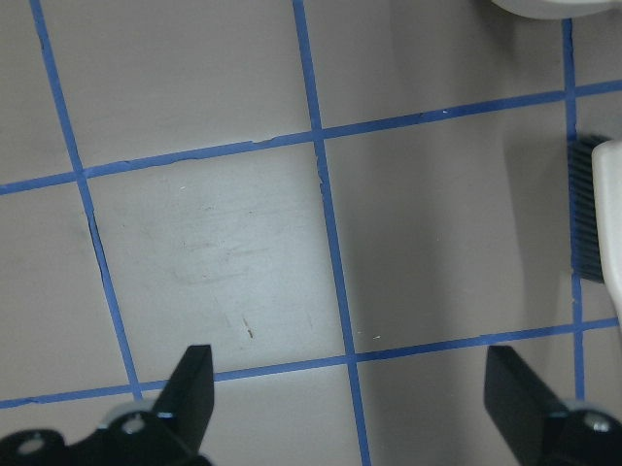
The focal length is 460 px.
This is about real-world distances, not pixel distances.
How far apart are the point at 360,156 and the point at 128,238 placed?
0.813 ft

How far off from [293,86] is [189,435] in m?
0.368

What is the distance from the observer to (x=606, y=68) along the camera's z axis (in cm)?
42.1

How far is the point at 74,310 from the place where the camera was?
48.0 cm

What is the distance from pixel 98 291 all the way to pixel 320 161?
26.8cm

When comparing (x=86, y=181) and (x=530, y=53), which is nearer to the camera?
(x=530, y=53)

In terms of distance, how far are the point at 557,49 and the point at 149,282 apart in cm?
45.8

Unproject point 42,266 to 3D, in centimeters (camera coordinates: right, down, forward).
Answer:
(-28.7, 3.5, 47.0)

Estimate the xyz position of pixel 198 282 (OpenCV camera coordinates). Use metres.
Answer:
(-0.125, 0.052, 0.472)

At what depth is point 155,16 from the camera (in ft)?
1.371

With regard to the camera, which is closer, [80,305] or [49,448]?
[49,448]

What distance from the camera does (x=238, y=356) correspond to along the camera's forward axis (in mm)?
489

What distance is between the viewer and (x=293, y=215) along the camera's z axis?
0.455m

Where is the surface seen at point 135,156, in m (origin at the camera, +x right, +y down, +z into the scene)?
(-0.180, -0.074, 0.446)

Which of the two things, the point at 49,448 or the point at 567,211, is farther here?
the point at 567,211

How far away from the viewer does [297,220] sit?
1.498ft

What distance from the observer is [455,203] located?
450 mm

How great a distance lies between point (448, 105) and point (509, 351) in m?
0.342

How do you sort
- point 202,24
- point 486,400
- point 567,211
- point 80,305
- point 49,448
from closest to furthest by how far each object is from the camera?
point 49,448 < point 486,400 < point 202,24 < point 567,211 < point 80,305

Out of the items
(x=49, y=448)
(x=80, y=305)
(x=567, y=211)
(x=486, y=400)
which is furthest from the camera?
(x=80, y=305)

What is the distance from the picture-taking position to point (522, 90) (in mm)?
427

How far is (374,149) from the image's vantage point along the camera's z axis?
0.440 m
